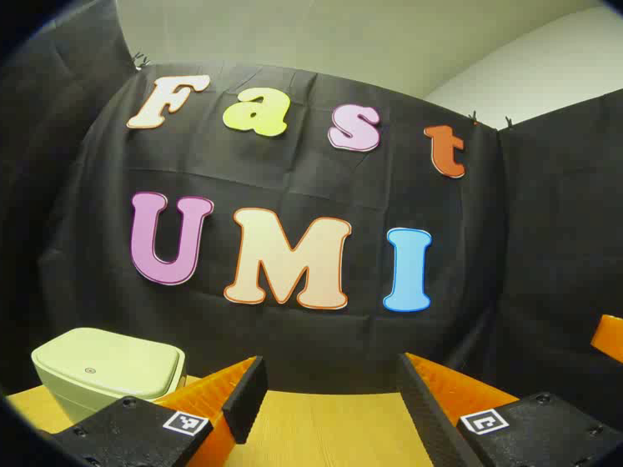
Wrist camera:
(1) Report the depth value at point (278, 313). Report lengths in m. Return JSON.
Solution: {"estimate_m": 0.704}
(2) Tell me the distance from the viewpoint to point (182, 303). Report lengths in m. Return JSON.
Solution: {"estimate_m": 0.682}
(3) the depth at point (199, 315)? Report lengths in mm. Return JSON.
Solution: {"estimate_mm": 682}
